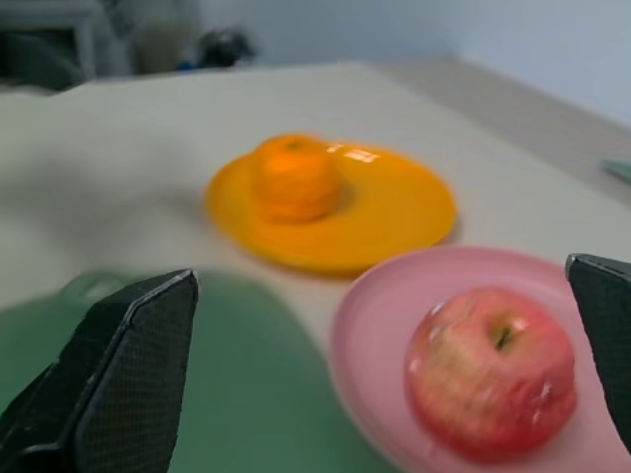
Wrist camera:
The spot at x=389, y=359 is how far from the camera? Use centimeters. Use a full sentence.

Along the camera's viewing axis, the spot at x=389, y=359 is 29.7 cm out.

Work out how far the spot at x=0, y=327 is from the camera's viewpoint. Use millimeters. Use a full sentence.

From where the picture was taken, the spot at x=0, y=327 is about 310 mm away.

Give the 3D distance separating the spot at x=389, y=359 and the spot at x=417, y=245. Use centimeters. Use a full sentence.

A straight line from the spot at x=389, y=359 to the spot at x=417, y=245 would be 12.1 cm long.

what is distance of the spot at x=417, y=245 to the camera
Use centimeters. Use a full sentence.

The depth of the spot at x=417, y=245 is 39.5 cm.

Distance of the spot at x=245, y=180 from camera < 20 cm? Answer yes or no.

No

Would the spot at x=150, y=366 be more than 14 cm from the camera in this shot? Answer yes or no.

No

